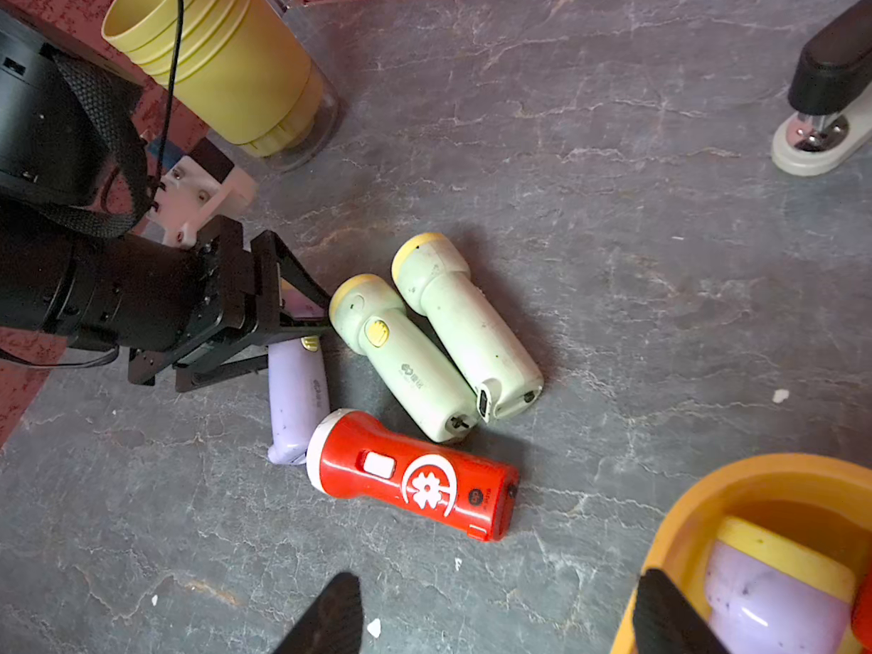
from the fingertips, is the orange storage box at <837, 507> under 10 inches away Yes
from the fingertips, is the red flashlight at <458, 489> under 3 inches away No
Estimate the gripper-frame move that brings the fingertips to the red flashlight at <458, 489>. Left: 0.7 inches, then down: 3.4 inches, then forward: 4.8 inches
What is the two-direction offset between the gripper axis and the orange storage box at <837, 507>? Right: 4.9 inches, then down: 1.6 inches
